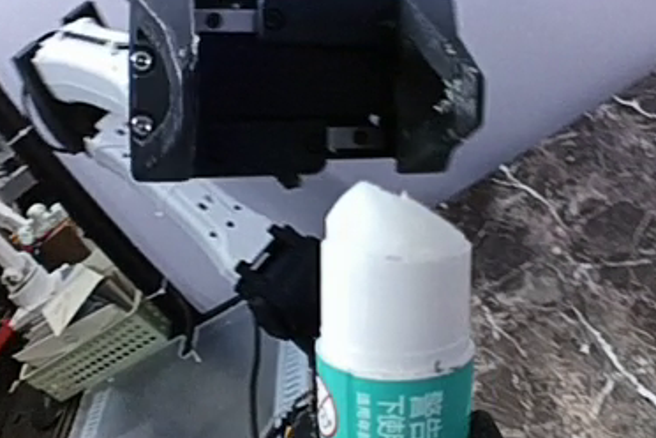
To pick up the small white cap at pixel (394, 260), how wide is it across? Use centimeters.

2.0 cm.

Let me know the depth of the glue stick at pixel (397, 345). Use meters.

0.073 m.

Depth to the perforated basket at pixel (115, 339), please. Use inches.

30.4 in.

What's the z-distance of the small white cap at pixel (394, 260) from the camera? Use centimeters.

7.5 cm.

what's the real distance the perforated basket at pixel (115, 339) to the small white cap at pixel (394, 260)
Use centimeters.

85.1 cm.

